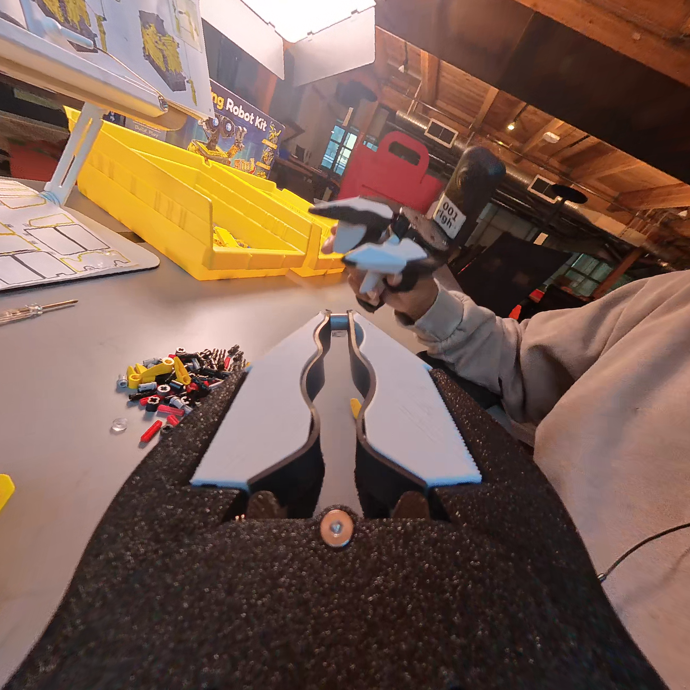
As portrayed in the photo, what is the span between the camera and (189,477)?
0.210 ft

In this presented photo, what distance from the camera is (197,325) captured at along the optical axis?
0.980 ft

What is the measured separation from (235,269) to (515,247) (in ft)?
4.29

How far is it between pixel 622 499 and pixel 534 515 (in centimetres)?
24.6

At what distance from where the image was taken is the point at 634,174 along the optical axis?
182.44 inches

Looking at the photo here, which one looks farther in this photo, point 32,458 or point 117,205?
point 117,205

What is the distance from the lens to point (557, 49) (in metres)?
2.82

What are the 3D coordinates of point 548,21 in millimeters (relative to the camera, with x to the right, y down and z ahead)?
(1942, -3090, 2761)

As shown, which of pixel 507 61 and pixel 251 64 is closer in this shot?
pixel 251 64

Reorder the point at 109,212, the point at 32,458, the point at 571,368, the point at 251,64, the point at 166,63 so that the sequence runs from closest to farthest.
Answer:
the point at 32,458 < the point at 166,63 < the point at 571,368 < the point at 109,212 < the point at 251,64

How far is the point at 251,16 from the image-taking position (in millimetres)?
550

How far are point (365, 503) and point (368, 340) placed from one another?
154 mm

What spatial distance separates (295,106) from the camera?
0.66 meters

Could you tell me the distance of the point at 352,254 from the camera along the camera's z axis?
0.776ft

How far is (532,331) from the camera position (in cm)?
43.3

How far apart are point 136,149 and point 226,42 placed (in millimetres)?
276

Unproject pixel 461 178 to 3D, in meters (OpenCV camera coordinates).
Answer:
(0.116, -0.165, 0.286)

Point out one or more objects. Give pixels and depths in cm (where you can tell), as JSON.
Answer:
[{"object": "stand", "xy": [112, 56], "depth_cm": 24.5}, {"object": "screwdriver", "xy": [37, 309], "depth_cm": 21.8}, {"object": "clear disc", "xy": [119, 424]}, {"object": "printed mat", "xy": [56, 242], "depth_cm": 28.3}, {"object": "grey table", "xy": [93, 373], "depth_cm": 20.1}]
